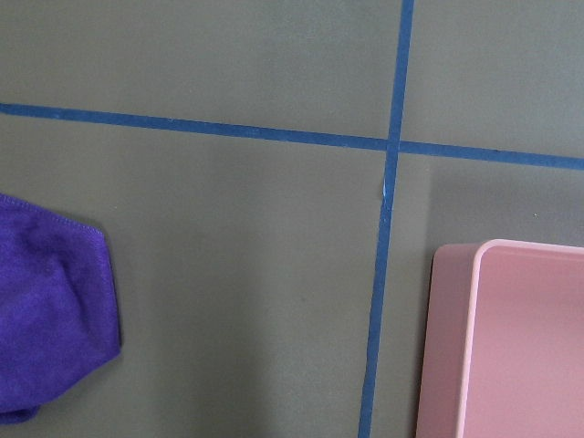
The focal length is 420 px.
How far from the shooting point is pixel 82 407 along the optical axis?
14.34 inches

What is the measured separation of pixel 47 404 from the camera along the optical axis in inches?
14.35

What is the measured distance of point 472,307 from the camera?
0.260 meters

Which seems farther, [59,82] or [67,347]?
[59,82]

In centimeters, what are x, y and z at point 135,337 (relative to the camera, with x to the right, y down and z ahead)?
(-13.6, 10.3, 36.4)

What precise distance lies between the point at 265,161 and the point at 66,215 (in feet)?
0.585

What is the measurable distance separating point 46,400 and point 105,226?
14.2cm

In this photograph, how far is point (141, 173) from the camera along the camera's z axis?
364 millimetres

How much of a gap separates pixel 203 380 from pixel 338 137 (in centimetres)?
23.9

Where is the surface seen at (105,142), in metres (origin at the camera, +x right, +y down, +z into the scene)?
(-0.162, -0.065, 0.364)

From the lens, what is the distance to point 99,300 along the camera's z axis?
1.152ft

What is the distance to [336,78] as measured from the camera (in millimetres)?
363

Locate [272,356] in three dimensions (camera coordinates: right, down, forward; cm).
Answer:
(-1.8, 11.9, 36.3)

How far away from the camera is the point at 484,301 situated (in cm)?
35.6

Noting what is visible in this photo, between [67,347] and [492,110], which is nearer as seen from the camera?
[67,347]

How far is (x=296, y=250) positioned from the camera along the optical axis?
14.30 inches

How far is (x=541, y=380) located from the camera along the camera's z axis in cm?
35.6

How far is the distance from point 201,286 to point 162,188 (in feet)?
0.299

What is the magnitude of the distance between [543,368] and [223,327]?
0.900 ft

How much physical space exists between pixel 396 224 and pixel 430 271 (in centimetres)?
4.9
